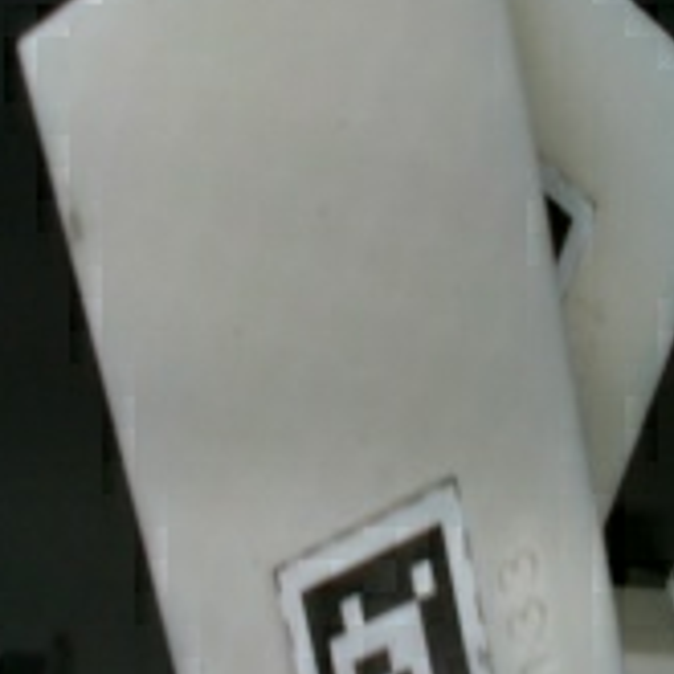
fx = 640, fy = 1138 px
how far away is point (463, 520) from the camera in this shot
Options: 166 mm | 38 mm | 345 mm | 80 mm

80 mm

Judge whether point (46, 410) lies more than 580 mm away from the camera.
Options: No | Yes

No

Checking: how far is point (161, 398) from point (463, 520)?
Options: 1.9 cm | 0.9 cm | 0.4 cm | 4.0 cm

4.0 cm

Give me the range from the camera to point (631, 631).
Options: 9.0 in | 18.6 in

9.0 in

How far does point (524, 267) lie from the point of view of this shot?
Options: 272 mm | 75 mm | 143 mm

75 mm

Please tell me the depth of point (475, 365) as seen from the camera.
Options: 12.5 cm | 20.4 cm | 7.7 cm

7.7 cm

